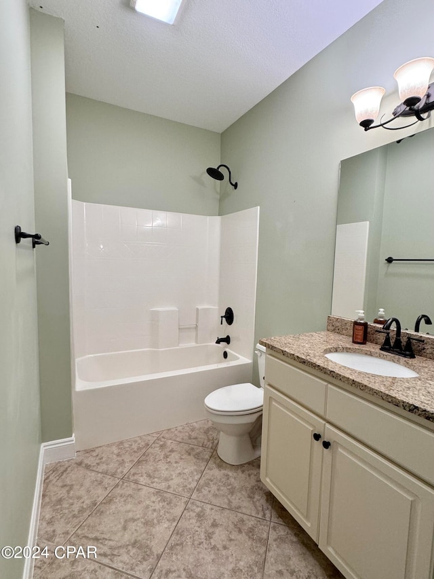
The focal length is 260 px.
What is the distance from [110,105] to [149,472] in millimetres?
2934

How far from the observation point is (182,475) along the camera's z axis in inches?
64.3

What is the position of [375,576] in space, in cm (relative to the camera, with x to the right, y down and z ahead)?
(53, 95, 88)

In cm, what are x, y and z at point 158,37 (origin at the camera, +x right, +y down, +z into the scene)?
(-37, -157, 164)

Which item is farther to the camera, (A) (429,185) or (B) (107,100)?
(B) (107,100)

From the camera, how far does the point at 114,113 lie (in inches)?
94.3

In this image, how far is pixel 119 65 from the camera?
1888 mm

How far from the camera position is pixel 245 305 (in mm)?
2496

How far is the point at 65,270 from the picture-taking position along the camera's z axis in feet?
5.56

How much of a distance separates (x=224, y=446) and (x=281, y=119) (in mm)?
2444

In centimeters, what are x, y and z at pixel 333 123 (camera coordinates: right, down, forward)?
(73, -104, 165)

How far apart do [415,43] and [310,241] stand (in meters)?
1.05

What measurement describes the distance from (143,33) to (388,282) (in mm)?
2051

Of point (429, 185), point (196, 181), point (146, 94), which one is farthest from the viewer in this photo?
point (196, 181)

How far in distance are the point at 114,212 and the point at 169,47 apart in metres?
1.31

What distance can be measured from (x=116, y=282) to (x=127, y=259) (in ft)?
0.80

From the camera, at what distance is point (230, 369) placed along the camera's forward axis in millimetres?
2336

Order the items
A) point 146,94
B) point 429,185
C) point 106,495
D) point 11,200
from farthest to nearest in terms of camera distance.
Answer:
1. point 146,94
2. point 106,495
3. point 429,185
4. point 11,200

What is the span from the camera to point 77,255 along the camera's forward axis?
7.66 feet

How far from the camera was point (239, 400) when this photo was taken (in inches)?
69.1

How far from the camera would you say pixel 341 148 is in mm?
1605

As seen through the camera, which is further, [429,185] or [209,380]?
[209,380]

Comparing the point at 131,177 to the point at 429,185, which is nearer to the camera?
the point at 429,185
